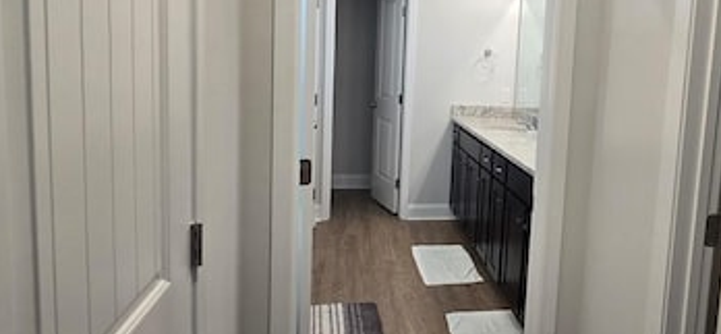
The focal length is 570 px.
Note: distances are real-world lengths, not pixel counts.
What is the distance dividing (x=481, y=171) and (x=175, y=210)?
277 cm

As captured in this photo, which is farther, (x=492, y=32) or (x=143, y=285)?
(x=492, y=32)

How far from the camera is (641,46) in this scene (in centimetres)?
144

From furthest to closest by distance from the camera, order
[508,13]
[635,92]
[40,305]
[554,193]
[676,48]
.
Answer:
[508,13] > [554,193] > [635,92] > [676,48] > [40,305]

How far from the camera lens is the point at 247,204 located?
178 cm

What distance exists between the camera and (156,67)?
1.02 m

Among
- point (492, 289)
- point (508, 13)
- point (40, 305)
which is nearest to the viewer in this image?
point (40, 305)

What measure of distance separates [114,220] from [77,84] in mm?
225

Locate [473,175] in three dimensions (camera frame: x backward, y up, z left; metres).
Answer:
(-3.92, -0.06, -0.80)

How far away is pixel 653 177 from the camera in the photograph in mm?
1374

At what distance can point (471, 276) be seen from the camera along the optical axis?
3555 mm

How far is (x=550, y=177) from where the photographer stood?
5.89 feet

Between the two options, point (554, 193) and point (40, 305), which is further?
point (554, 193)

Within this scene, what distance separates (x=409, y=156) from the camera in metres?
4.77

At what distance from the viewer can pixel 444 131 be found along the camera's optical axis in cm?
481

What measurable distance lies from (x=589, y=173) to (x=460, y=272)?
1950 millimetres

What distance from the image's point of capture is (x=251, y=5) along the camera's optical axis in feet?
5.46

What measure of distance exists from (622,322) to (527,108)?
3056mm

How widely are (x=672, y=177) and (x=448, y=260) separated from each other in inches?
104

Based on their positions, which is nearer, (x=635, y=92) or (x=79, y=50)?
(x=79, y=50)

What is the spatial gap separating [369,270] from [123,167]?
2.91m

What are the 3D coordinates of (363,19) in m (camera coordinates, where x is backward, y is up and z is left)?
(-5.50, 1.42, -0.06)

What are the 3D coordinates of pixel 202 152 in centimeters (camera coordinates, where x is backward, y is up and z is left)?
(-126, 3, 31)
